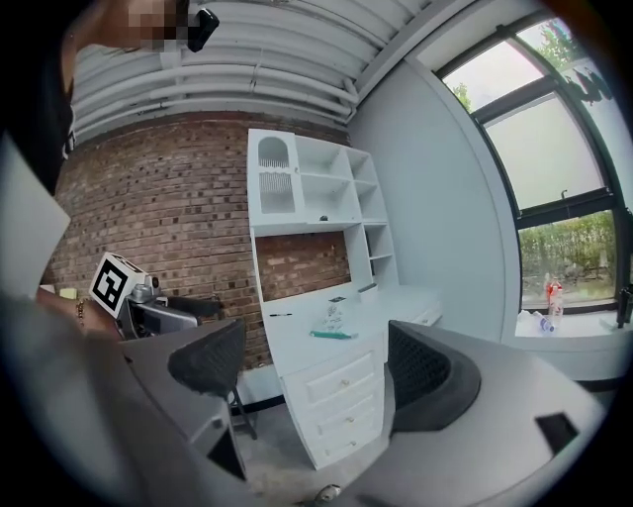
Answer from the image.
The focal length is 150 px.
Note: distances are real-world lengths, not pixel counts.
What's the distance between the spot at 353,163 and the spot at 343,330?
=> It comes to 1353 millimetres.
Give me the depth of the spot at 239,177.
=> Roughly 1005 millimetres from the viewpoint.
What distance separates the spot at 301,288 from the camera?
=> 1100 millimetres or so.
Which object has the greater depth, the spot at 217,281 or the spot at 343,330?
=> Looks like the spot at 217,281.
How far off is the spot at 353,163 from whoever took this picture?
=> Estimated at 1264 millimetres.
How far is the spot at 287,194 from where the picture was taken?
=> I'd estimate 821 millimetres.
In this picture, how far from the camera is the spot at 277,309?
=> 905 millimetres or so.
